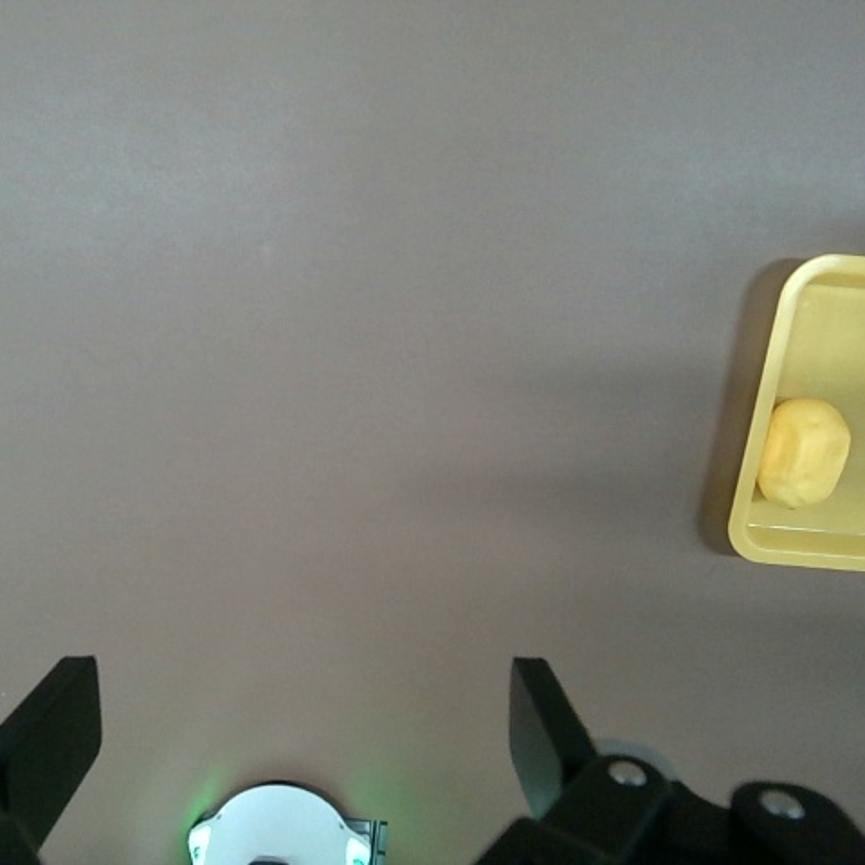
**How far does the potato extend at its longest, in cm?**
9.3

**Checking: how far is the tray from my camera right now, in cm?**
61.0

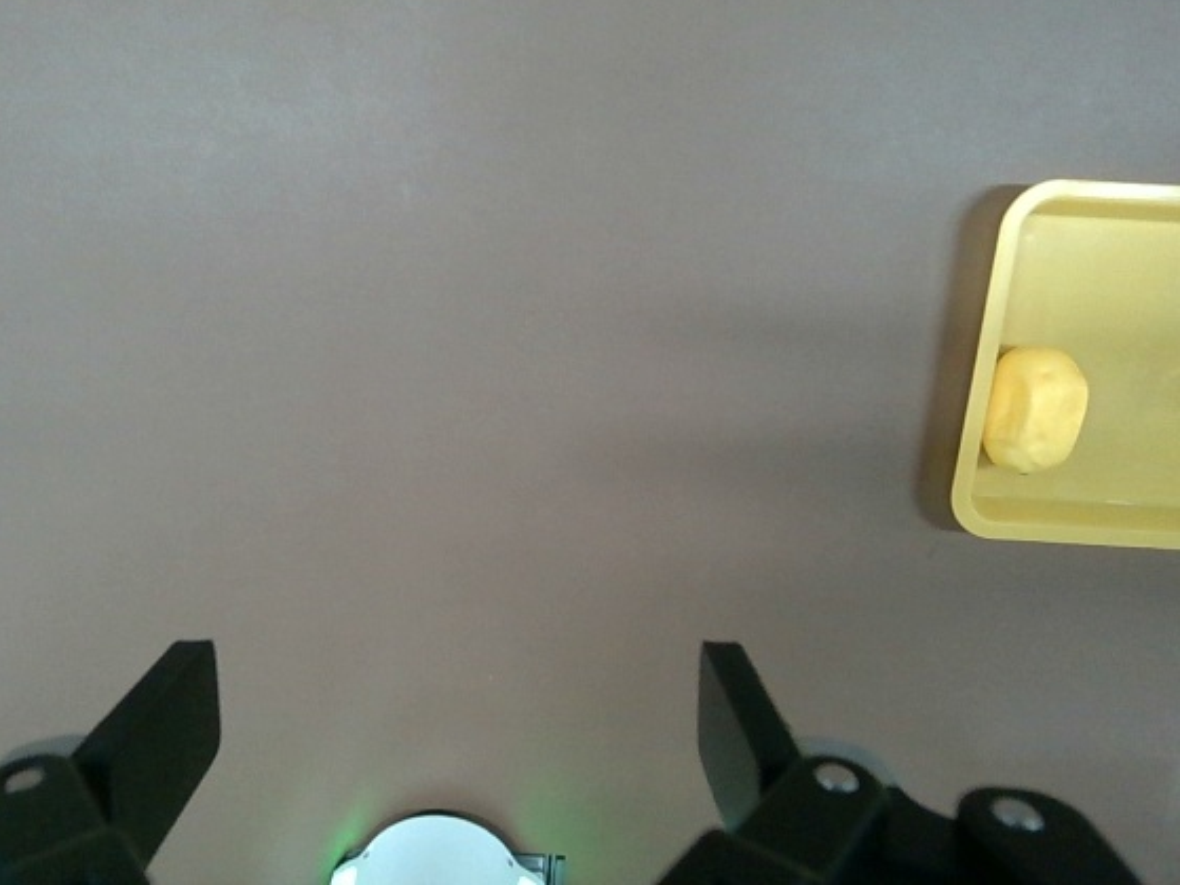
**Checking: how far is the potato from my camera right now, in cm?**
56.5

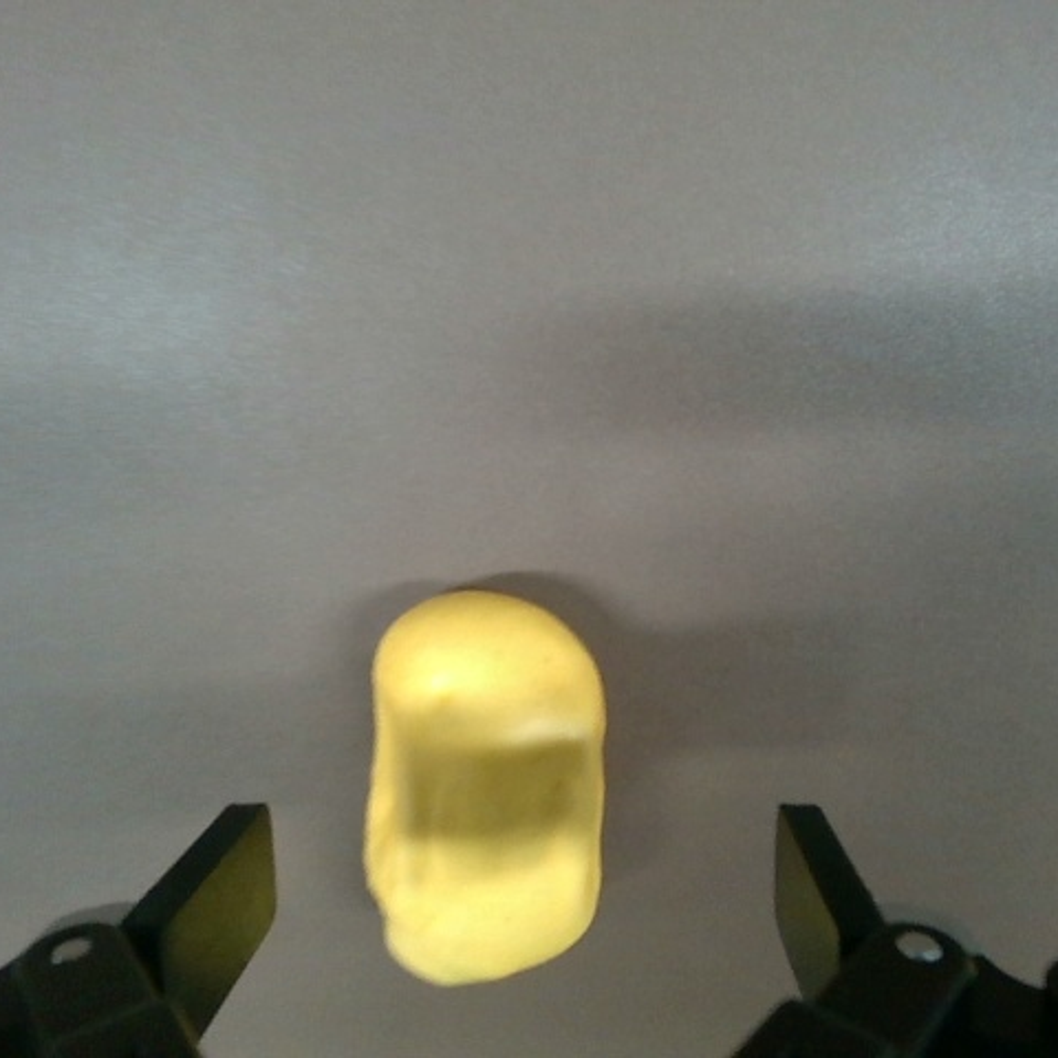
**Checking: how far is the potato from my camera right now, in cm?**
18.2

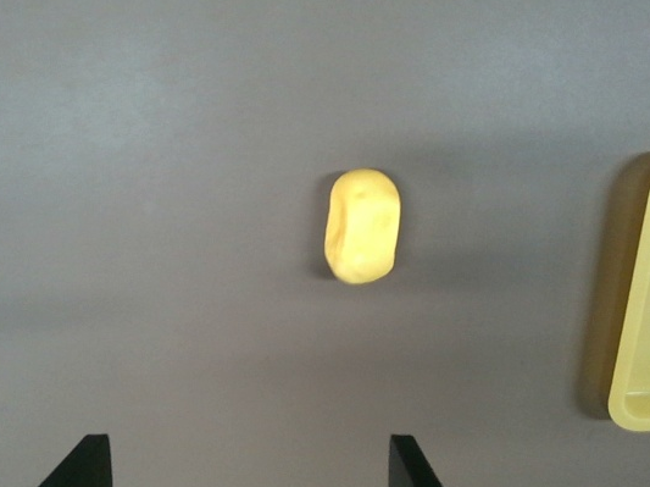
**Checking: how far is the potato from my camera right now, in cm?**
36.3

